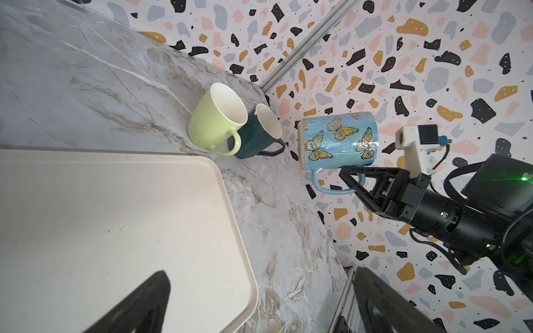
sideways offset the matte black mug vs gripper
Give it in cm. Leave out the unit. Count left as positive.
0.3
Which way should I jog the tool to line it up with the beige tray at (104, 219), left or right?
left
Give me the range from the camera to the matte black mug. Give it in cm. Leave out the unit.
37.0
